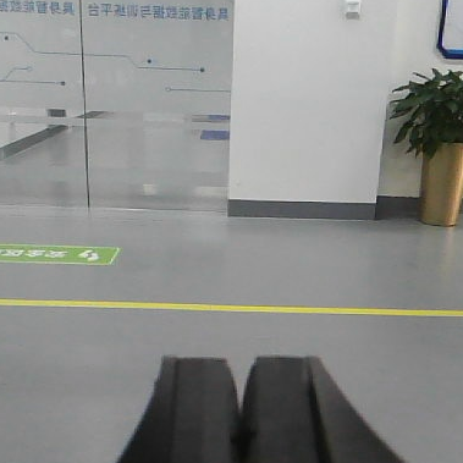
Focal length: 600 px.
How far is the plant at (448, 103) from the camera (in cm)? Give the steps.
Physical size ≈ 43.3 cm
Endpoints: (448, 71), (448, 142)
Size in pixels = 142 - 71 = 71 px
Distance from the camera = focal length * physical size / size in pixels = 600 * 43.3 / 71 = 365.9 cm
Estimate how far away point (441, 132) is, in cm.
362.9
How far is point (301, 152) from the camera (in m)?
3.822
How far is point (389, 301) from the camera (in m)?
2.627
